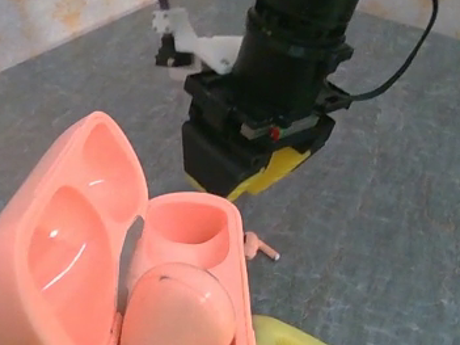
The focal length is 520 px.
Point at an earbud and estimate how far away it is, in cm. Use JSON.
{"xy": [178, 323], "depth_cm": 6.4}
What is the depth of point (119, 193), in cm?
9.9
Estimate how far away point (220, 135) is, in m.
0.331
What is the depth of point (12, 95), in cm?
62.5
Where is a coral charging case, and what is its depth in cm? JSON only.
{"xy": [21, 298], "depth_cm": 5.4}
